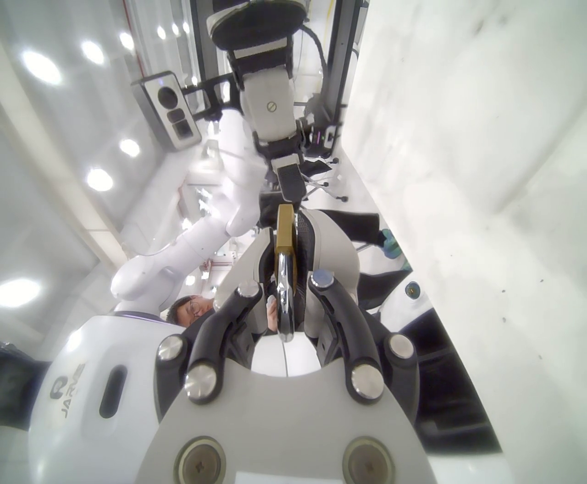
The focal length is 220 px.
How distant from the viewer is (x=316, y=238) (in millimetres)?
105

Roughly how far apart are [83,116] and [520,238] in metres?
4.791

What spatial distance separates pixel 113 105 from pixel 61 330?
3.776 meters

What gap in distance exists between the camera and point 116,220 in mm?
3970

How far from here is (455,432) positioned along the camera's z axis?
1.582ft

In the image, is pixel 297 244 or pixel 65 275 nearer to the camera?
pixel 297 244

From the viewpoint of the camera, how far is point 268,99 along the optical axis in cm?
19.1

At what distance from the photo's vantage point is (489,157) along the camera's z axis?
16.5 centimetres

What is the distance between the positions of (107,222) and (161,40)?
3490 mm

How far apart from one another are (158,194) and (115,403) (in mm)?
4707

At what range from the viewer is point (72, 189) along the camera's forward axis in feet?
10.242

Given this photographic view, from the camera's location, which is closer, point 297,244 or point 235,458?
point 235,458

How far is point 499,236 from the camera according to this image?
6.29 inches

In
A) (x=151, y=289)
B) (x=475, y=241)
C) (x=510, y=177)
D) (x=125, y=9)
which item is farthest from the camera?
(x=125, y=9)

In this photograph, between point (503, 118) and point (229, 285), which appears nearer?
point (229, 285)

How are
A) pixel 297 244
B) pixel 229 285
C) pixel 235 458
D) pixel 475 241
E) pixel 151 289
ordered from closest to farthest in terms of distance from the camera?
1. pixel 235 458
2. pixel 229 285
3. pixel 297 244
4. pixel 475 241
5. pixel 151 289

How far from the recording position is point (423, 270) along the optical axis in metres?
0.246

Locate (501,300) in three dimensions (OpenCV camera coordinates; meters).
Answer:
(0.160, 0.051, 0.158)

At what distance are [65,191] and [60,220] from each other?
1.513ft

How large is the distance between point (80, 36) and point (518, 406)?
501.9cm

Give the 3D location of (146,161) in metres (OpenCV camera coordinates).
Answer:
(-2.846, -1.424, 4.310)

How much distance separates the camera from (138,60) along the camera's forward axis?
3.707 meters

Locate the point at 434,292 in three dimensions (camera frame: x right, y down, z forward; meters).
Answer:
(0.154, 0.063, 0.230)
